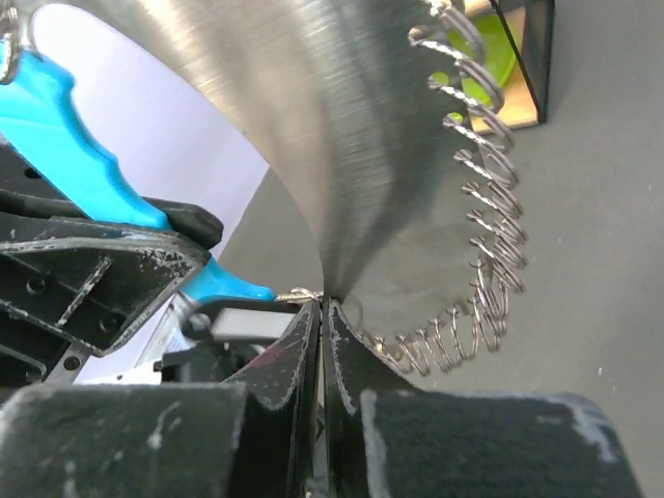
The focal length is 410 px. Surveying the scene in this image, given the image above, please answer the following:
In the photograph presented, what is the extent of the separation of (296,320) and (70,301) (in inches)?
4.04

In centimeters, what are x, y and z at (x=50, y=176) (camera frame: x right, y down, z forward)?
(-8.3, -2.2, 11.9)

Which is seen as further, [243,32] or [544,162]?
[544,162]

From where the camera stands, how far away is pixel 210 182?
2.283 ft

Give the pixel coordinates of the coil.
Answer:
(488, 249)

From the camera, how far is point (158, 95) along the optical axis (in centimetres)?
59.1

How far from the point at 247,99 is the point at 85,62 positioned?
562 mm

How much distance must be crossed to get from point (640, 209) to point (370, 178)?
13.47 inches

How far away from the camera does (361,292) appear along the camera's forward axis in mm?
138

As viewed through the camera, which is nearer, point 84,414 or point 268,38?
point 84,414

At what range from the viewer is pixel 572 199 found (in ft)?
1.239

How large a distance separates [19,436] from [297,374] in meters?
0.055

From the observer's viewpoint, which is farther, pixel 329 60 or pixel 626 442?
pixel 626 442

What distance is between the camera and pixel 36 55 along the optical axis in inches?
3.58

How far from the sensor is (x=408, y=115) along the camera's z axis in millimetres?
100

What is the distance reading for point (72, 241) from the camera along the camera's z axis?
5.10 inches

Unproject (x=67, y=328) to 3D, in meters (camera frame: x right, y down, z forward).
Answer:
(-0.105, 0.030, 0.159)

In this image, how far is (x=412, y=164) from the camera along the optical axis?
10.9 centimetres
